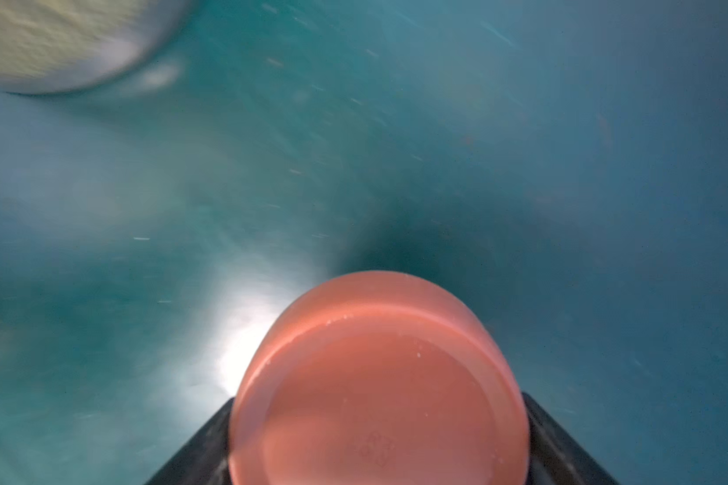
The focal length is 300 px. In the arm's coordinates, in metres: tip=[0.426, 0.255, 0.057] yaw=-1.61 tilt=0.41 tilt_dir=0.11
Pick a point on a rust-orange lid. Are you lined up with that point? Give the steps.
Rust-orange lid: at (379, 346)
Where the gripper would land: (370, 417)
Gap right in the picture: about 0.003 m
Gap up in the picture: about 0.030 m
Picture right, in the arm's axes = (cos(yaw), sin(yaw)) = (cos(-1.61), sin(-1.61)) = (-0.039, -0.999)
Picture up, in the arm's axes = (-sin(yaw), cos(yaw)) = (0.999, -0.039)
Move = gap right * picture right + gap up * picture up = 0.003 * (-0.039, -0.999) + 0.030 * (0.999, -0.039) = (0.030, -0.004) m
Target = tip + move = (0.426, 0.255) + (0.030, -0.004) = (0.456, 0.251) m
Distance to move = sqrt(0.030^2 + (-0.004)^2) = 0.030 m
Lined up (within 0.02 m)? 0.030 >= 0.02, so no
